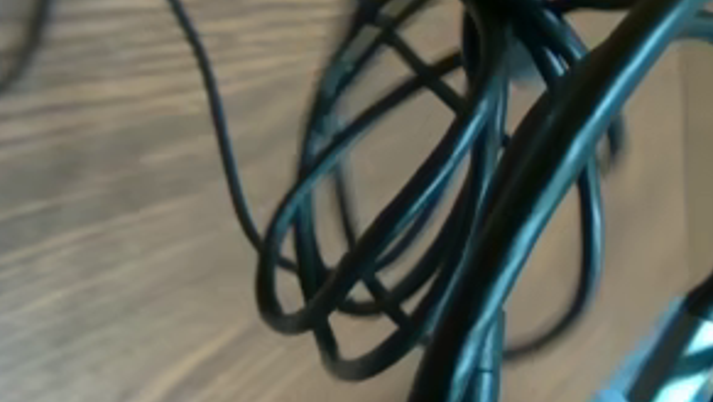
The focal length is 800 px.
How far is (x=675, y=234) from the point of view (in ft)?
2.866

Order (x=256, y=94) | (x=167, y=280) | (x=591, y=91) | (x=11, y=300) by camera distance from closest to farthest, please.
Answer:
(x=591, y=91) < (x=11, y=300) < (x=167, y=280) < (x=256, y=94)

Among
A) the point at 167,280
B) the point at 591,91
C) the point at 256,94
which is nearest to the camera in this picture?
the point at 591,91

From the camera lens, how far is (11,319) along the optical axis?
321 mm

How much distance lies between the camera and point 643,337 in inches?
32.25

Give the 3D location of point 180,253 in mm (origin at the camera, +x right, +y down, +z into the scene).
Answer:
(-79, 24, 377)

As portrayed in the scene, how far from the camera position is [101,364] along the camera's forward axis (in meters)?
0.352

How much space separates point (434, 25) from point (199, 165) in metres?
0.197

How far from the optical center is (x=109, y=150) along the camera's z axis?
345mm

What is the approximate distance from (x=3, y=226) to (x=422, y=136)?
10.23 inches

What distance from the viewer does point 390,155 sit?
1.580 feet

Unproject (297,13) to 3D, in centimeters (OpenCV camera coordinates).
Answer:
(-2.9, -9.6, 41.7)

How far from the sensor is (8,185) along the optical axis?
316 mm

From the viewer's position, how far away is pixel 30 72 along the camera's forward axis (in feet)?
1.045

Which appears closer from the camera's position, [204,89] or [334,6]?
[204,89]

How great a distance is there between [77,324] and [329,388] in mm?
163

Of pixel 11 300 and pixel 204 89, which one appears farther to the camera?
pixel 204 89

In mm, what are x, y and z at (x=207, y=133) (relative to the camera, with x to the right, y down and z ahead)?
(-68, -31, 382)

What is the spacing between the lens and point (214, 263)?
39.2 centimetres

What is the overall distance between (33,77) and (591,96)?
27.9 centimetres

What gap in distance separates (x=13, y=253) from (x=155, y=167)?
0.228ft

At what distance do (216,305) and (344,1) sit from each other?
17.7cm

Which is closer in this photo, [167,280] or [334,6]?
[167,280]
